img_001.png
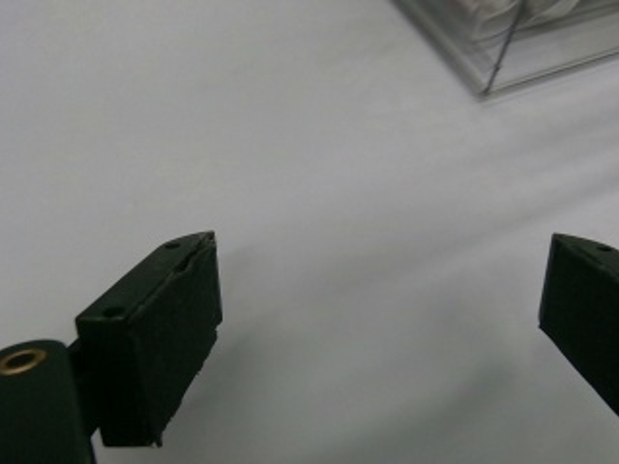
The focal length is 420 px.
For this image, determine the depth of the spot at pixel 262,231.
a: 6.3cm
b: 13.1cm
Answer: b: 13.1cm
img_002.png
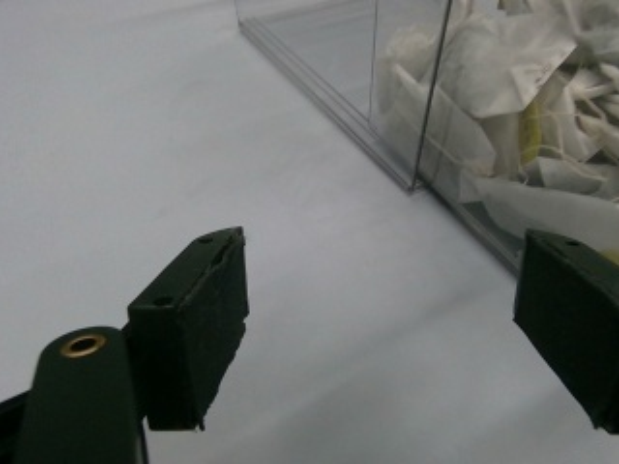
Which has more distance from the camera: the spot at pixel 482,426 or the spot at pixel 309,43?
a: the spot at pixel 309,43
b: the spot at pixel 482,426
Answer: a: the spot at pixel 309,43
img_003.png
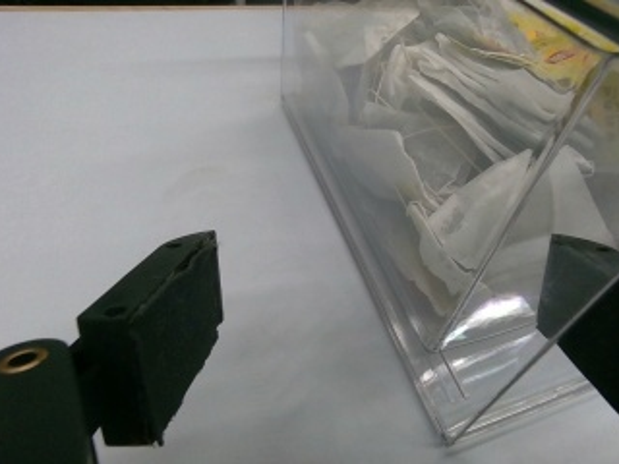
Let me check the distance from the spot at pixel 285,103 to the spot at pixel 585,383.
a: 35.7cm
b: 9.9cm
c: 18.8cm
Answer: c: 18.8cm
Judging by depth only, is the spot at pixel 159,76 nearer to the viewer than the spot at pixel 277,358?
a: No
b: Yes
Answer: a: No
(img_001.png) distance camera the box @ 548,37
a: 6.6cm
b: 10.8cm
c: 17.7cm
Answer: c: 17.7cm
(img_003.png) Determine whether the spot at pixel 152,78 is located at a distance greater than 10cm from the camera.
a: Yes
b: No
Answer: a: Yes
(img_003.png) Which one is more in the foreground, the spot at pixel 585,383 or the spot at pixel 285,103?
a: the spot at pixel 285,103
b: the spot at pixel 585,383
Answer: b: the spot at pixel 585,383
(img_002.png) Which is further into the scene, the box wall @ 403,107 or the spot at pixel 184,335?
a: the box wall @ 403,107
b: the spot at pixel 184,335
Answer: a: the box wall @ 403,107
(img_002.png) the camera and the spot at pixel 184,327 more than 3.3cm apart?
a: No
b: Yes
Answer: b: Yes
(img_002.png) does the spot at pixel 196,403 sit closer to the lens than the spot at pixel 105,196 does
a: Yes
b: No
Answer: a: Yes
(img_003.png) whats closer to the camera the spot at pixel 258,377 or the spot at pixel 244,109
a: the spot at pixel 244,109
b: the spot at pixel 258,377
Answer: b: the spot at pixel 258,377
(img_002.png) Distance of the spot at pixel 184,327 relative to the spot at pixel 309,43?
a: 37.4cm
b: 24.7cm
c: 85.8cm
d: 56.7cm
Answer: b: 24.7cm
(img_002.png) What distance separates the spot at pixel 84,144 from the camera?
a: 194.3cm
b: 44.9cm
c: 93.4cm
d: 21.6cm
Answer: d: 21.6cm
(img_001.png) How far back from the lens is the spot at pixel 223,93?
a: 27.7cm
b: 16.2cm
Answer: b: 16.2cm
